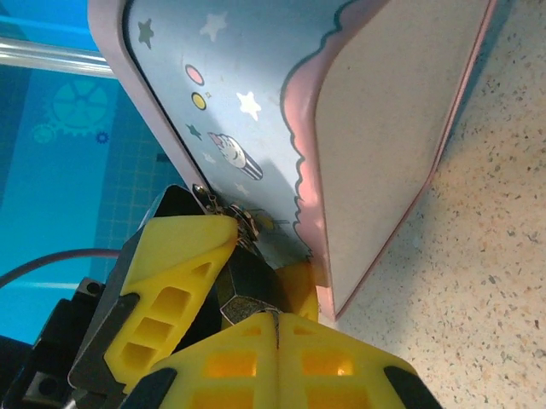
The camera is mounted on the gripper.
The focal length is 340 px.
<question>Given the surface at [57, 232] and the speckled table at [502, 221], return the one closer to the camera.
A) the speckled table at [502, 221]
B) the surface at [57, 232]</question>
<answer>A) the speckled table at [502, 221]</answer>
<question>For this image, determine the depth of the surface at [425, 223].
A) 48.0 centimetres
B) 23.2 centimetres</question>
<answer>B) 23.2 centimetres</answer>
<question>How far away from the viewer does the surface at [410, 358] sit?
A) 5.2 centimetres
B) 23.5 centimetres
C) 11.1 centimetres</question>
<answer>B) 23.5 centimetres</answer>
